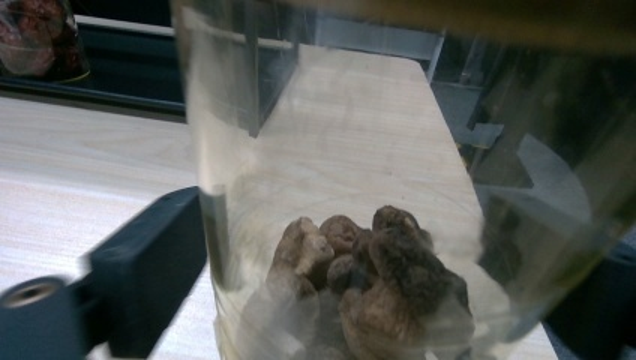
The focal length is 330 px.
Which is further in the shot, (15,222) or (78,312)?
(15,222)

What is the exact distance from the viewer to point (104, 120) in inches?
10.91

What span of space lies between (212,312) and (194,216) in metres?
0.08

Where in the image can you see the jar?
[390,225]

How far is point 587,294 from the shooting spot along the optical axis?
6.7 cm

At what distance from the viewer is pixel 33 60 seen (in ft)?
0.92

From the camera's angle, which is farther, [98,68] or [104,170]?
[98,68]

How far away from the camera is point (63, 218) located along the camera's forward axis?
7.32 inches

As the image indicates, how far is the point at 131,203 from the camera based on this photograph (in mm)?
201

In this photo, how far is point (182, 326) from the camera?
0.465 ft

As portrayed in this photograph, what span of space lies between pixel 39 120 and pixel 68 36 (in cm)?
8.2

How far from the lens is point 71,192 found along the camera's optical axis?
20.4 centimetres

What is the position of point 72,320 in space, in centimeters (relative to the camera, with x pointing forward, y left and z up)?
(5.1, 3.8, -2.2)

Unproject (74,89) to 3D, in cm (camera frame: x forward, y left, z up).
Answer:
(28.0, 21.1, 7.8)

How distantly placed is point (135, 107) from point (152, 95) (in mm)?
25

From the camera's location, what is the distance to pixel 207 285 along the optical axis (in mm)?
158

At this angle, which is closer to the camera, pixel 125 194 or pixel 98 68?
pixel 125 194

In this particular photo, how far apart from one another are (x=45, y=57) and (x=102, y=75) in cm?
4.2
